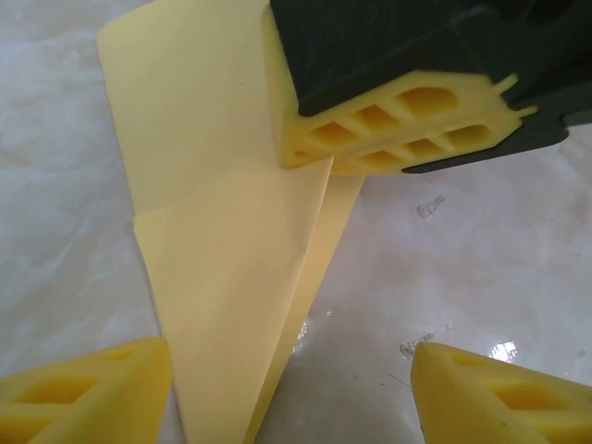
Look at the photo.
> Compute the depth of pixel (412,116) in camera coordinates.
Roughly 6.9 cm
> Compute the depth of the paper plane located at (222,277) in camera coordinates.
Roughly 11.4 cm
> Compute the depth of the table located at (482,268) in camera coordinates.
Roughly 13.4 cm
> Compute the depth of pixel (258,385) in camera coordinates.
Roughly 10.4 cm
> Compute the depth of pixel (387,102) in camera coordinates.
Roughly 6.4 cm
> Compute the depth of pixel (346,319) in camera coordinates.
Roughly 12.2 cm
